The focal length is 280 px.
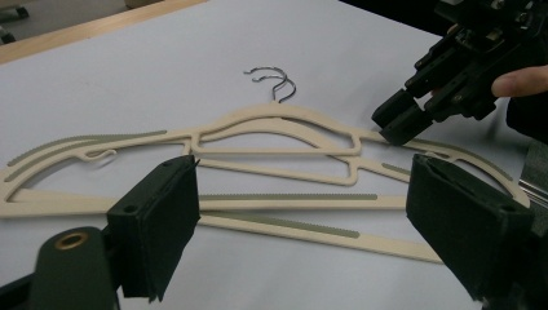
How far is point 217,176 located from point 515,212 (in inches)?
7.93

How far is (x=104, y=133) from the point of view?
259 mm

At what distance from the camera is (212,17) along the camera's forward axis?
438 mm

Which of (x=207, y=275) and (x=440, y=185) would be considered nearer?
(x=440, y=185)

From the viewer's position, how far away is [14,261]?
18.0cm

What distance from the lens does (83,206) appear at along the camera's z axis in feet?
0.679

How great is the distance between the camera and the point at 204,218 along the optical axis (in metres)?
0.206

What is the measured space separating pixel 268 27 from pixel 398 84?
0.696 ft

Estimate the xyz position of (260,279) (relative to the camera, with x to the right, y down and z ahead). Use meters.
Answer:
(-0.009, 0.081, 0.183)

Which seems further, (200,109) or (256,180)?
(200,109)

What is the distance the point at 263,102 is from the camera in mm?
306

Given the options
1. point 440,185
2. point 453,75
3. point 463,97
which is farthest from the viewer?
point 453,75

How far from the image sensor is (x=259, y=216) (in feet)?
0.697

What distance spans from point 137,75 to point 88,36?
0.556 feet

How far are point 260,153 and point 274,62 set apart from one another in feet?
0.526

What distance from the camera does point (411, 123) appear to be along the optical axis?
0.248 metres

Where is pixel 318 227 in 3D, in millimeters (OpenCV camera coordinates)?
(33, 54, 209)
